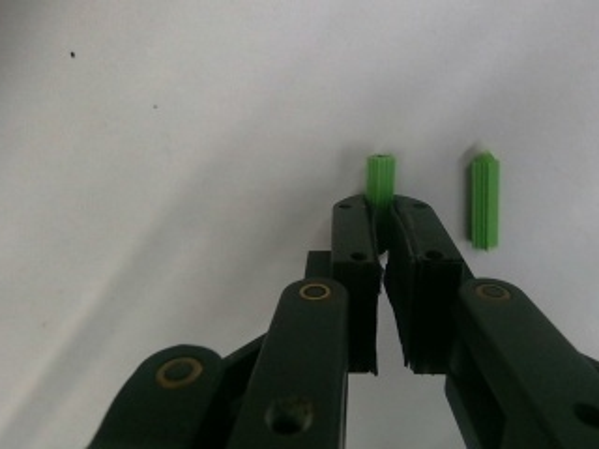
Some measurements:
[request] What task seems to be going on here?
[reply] Picking up or placing small green ridged pieces.
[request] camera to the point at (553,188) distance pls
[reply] The z-distance from the camera to the point at (553,188) is 103 mm.
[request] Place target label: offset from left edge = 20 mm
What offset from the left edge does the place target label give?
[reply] The label gives an offset of 20 mm from the left edge.
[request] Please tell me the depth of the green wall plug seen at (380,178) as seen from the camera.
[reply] The distance from the camera to the green wall plug seen at (380,178) comes out to 100 mm.
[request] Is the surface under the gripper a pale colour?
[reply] Yes, the surface is a pale whitish grey.
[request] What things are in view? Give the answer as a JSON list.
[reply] ["black gripper", "green ridged piece between the gripper fingers", "green ridged piece on the surface", "pale surface"]
